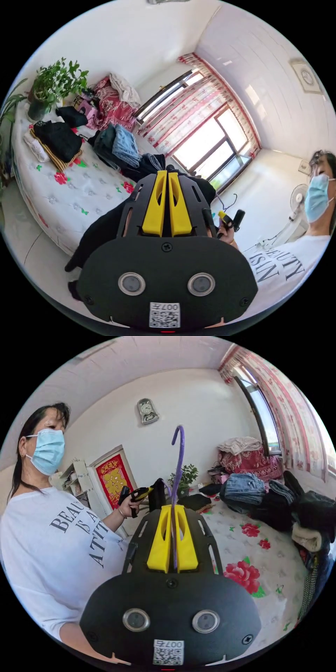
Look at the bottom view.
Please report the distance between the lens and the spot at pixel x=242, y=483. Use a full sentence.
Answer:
The estimated depth of the spot at pixel x=242, y=483 from the camera is 68.4 centimeters.
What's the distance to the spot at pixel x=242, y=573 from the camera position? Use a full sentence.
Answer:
The camera is separated from the spot at pixel x=242, y=573 by 33.5 centimeters.
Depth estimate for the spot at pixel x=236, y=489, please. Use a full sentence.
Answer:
The camera is separated from the spot at pixel x=236, y=489 by 68.2 centimeters.
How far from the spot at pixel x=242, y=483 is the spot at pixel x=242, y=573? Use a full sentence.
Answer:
The real-world distance between the spot at pixel x=242, y=573 and the spot at pixel x=242, y=483 is approximately 69.2 centimeters.
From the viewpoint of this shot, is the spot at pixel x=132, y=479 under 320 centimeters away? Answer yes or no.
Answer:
Yes
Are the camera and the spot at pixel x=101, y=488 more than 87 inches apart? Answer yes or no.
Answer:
No
